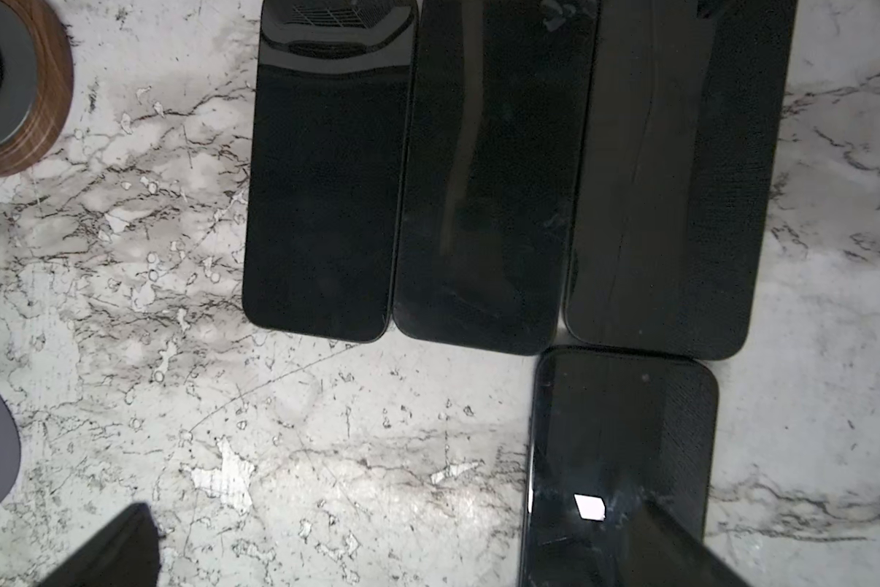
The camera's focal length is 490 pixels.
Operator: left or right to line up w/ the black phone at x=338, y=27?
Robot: It's left for the black phone at x=338, y=27.
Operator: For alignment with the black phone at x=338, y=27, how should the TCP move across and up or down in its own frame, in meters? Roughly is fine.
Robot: Move the gripper 0.02 meters to the left and 0.07 meters up.
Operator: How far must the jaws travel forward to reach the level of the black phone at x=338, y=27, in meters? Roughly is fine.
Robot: About 0.17 meters, forward only.
